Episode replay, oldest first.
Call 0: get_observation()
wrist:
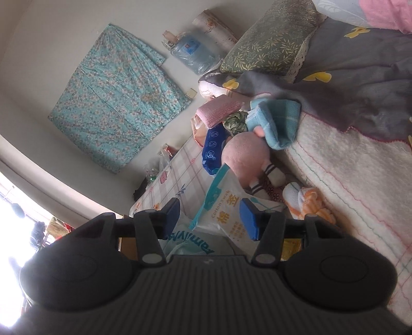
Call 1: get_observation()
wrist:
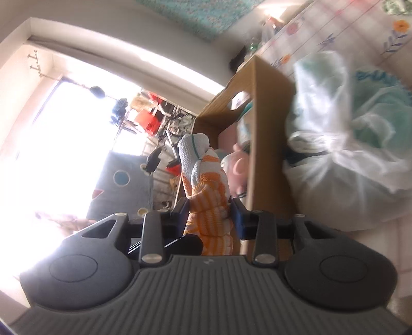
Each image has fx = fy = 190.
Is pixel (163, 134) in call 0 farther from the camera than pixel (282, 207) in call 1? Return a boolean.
true
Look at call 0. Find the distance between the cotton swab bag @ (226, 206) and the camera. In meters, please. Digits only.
0.278
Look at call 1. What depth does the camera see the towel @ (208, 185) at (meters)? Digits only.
0.126
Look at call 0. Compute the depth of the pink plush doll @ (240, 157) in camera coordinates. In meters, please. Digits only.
0.312
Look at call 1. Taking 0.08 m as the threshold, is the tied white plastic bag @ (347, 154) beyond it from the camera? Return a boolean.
true
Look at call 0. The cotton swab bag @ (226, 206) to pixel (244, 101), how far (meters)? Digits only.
0.242
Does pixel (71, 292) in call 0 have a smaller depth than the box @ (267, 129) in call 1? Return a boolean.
true
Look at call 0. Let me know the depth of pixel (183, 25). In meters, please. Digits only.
1.532
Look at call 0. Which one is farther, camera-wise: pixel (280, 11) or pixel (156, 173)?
pixel (156, 173)
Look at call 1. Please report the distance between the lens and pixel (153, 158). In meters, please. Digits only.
2.179
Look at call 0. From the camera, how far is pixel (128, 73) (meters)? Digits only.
1.650
